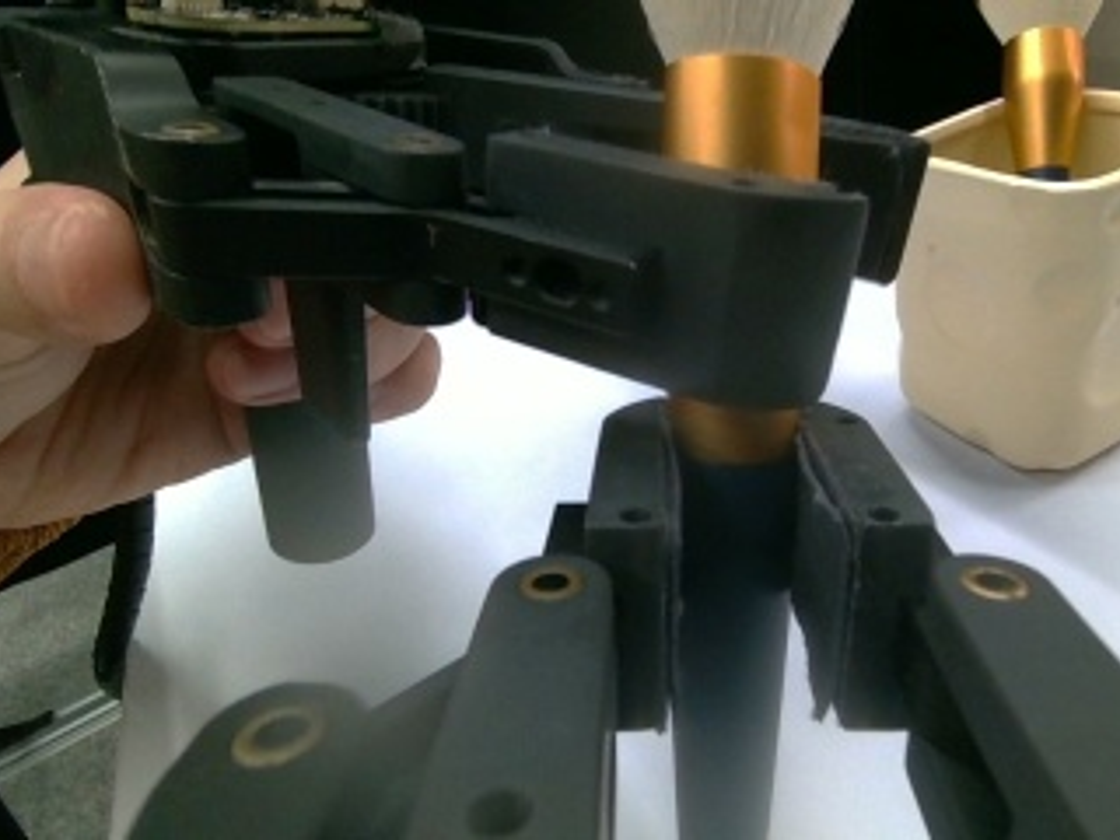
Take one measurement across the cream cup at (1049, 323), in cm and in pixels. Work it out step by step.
Actual span ≈ 13.4 cm
Edge pixels: (1026, 468), (1088, 91)
Span in the image = sqrt((1088 - 1026)^2 + (468 - 91)^2) = 382 px
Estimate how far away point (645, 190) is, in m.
0.07
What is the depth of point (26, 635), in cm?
150.4
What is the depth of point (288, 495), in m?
0.19
